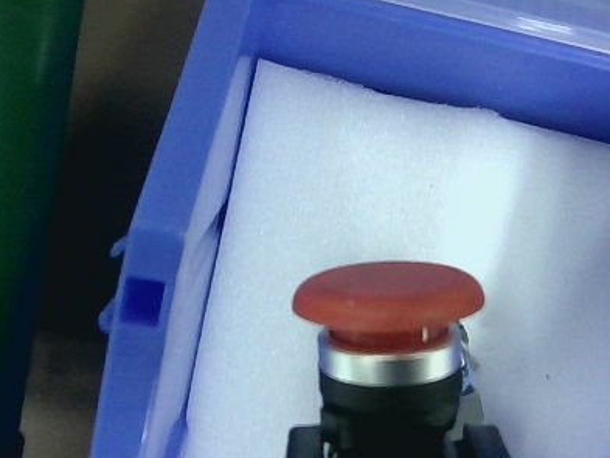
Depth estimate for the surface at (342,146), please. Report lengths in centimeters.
25.1 cm
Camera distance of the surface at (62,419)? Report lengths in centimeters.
30.4 cm
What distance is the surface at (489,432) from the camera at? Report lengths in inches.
6.0 in
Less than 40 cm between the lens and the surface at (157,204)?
Yep
